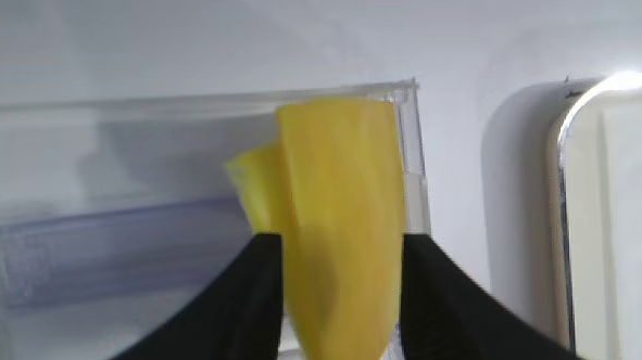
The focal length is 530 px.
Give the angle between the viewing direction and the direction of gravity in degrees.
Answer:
10 degrees
